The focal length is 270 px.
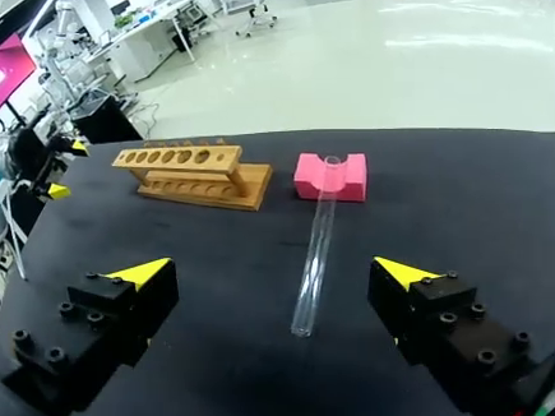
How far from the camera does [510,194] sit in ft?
0.773

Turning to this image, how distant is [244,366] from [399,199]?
250 millimetres

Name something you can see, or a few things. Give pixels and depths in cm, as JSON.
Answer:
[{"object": "pink block", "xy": [309, 178], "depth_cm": 30.1}, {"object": "test tube", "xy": [319, 241], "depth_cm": 29.6}]

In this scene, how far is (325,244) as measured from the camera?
0.959ft

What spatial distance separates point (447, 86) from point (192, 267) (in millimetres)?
1915

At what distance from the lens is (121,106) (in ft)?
8.865

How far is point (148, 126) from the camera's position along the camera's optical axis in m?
2.270

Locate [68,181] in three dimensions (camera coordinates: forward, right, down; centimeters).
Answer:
(59.2, -59.0, -4.8)

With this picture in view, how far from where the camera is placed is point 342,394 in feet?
0.662

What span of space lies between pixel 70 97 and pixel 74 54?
0.574 meters

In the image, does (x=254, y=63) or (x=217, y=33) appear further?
(x=217, y=33)

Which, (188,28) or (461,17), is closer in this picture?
(461,17)

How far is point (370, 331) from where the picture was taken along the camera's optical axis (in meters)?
0.229

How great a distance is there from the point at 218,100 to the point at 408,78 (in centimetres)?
154.0

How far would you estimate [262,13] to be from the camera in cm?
284.6

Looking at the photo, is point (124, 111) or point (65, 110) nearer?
point (65, 110)

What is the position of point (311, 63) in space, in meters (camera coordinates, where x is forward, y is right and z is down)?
(2.025, 0.293, -1.212)

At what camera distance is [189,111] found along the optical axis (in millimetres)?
2157
